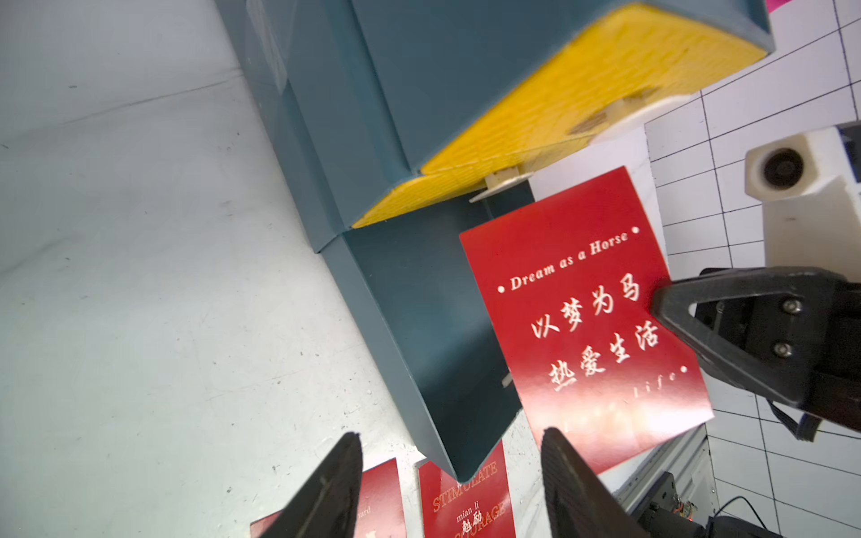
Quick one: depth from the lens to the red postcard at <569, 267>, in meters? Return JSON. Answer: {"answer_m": 0.155}
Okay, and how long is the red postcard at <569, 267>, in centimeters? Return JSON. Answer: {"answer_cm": 13.2}
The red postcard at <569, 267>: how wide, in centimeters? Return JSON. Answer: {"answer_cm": 8.0}
